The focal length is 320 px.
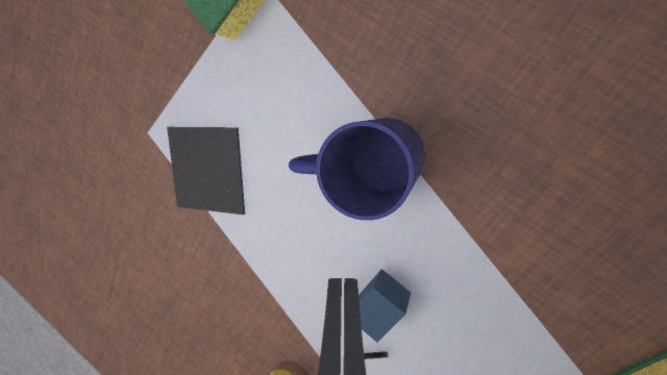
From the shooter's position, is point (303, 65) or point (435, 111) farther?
point (303, 65)

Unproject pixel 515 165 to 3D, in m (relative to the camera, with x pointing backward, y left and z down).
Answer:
(-0.250, -0.142, -0.017)

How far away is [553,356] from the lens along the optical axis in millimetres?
272

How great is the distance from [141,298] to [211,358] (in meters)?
0.132

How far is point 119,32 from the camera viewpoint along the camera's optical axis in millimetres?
359

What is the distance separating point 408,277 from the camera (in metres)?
0.302

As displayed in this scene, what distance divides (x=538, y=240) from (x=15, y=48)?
653 millimetres

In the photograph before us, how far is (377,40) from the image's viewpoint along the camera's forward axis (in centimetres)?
26.4

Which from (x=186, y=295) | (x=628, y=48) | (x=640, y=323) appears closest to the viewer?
(x=628, y=48)

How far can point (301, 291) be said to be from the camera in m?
0.350

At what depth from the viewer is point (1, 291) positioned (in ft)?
6.324

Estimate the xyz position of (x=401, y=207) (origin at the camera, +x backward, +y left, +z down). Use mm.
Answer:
(-289, -62, 18)

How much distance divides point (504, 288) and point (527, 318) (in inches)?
1.24

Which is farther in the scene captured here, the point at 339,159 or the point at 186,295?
the point at 186,295

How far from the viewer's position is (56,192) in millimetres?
467

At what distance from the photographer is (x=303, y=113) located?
11.88 inches

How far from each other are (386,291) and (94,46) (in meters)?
0.427
